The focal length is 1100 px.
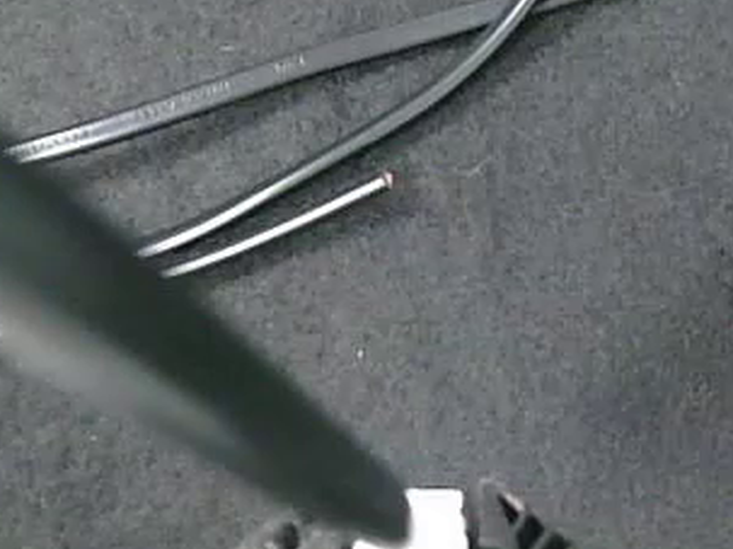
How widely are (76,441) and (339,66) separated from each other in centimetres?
8.3

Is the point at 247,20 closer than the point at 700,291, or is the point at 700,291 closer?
the point at 700,291

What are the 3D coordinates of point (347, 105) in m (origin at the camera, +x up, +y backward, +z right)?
(0.030, -0.204, -0.003)

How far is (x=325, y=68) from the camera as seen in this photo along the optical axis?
0.206m

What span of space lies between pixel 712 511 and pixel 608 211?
53mm

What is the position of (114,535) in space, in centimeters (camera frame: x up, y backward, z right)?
(-4.7, -19.9, -4.5)

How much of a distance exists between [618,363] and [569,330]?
0.033ft

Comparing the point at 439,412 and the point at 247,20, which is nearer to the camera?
the point at 439,412

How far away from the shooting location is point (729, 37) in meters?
0.186

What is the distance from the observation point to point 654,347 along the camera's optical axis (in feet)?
0.583

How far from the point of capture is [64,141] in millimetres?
215

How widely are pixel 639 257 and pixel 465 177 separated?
3.4cm

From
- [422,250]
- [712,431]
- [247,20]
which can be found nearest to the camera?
[712,431]

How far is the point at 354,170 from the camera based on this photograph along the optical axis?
0.200 m

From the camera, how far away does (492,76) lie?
19.7 cm

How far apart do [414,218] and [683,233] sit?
47mm

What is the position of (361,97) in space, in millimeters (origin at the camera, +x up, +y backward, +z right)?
(32, -203, -1)

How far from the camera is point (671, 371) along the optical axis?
0.176 metres

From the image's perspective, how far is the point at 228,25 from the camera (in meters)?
0.215

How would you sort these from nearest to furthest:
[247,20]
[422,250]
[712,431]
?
1. [712,431]
2. [422,250]
3. [247,20]

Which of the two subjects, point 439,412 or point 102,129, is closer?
point 439,412

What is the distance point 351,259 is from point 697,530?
0.076 meters

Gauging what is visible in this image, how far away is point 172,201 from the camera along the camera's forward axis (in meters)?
0.210
